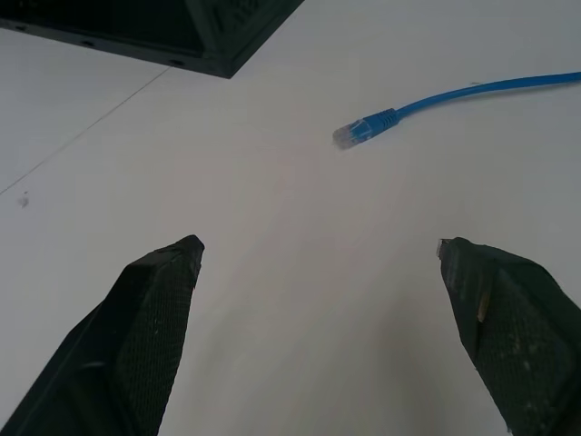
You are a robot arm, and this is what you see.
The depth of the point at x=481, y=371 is 7.8 cm.
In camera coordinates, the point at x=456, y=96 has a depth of 21.0 cm.
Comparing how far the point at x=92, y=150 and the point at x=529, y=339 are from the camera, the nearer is the point at x=529, y=339.
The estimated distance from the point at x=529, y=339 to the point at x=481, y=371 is 1.9 cm.
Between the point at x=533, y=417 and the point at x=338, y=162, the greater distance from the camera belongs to the point at x=338, y=162.
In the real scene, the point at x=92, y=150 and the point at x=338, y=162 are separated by 19.1 cm, point to point.
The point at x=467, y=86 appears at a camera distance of 21.7 cm.
